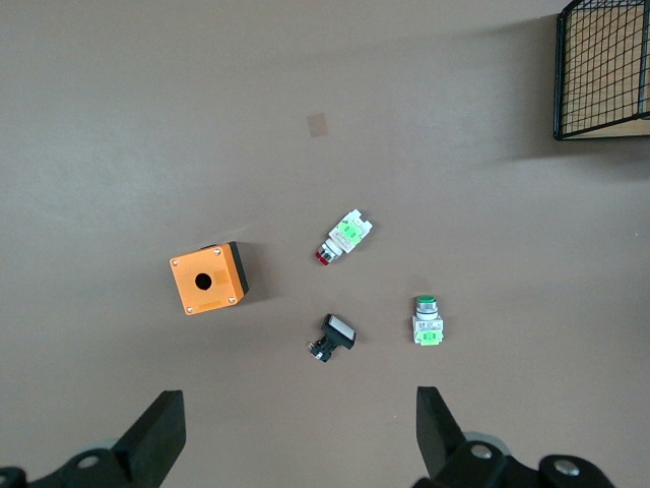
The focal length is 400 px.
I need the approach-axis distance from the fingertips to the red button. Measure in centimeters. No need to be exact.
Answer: The axial distance from the jaws to the red button is 36 cm.
